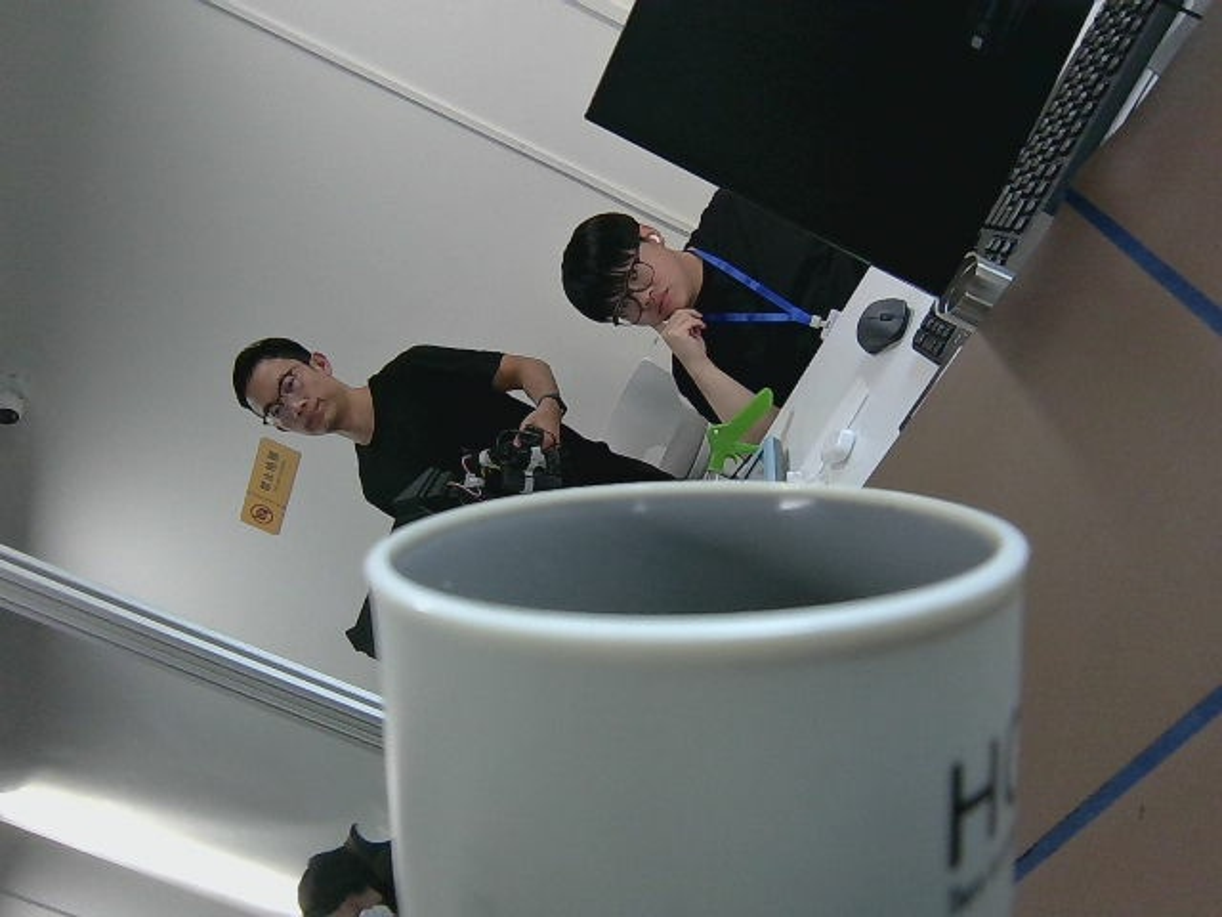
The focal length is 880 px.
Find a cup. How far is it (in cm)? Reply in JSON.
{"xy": [709, 744], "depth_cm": 8.6}
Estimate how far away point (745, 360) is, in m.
1.665
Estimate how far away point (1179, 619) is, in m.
0.389
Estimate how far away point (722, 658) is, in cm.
8.5
